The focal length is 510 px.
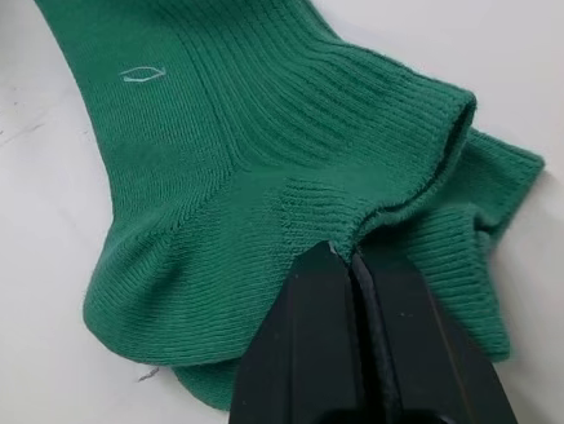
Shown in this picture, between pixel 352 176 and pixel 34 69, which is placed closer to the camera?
pixel 352 176

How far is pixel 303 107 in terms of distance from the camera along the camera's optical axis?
133 mm

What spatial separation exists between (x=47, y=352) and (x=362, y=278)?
0.313 feet

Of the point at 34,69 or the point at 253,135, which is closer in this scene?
the point at 253,135

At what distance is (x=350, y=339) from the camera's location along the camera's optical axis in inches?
2.57

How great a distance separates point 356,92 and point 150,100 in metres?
0.070

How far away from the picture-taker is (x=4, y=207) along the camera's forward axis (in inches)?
6.44

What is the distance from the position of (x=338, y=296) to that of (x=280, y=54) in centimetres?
9.4

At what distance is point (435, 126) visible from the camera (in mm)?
107

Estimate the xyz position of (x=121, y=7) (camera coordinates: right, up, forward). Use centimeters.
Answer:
(-5.4, 6.9, 17.0)

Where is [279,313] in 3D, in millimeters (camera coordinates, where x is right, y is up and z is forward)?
(0, -14, 72)

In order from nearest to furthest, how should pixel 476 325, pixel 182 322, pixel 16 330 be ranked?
pixel 476 325 → pixel 182 322 → pixel 16 330

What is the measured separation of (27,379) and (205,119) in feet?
0.276

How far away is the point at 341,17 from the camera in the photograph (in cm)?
15.8

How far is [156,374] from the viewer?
123mm

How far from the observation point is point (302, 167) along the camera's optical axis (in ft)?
0.422

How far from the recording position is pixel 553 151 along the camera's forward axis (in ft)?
0.398

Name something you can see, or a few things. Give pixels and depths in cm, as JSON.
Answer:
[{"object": "cuff", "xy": [431, 154], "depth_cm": 10.9}]
